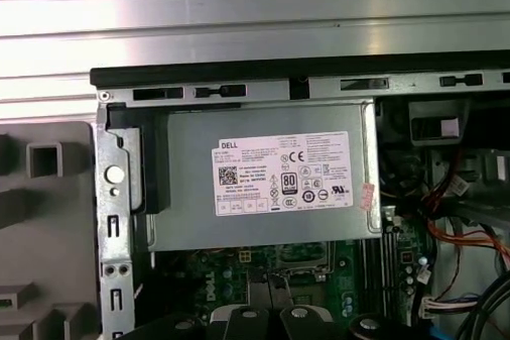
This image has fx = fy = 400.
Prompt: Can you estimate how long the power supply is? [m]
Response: It's 0.150 m long.

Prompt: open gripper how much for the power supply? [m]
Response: Approximately 0.090 m.

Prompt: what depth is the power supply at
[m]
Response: Around 0.222 m.

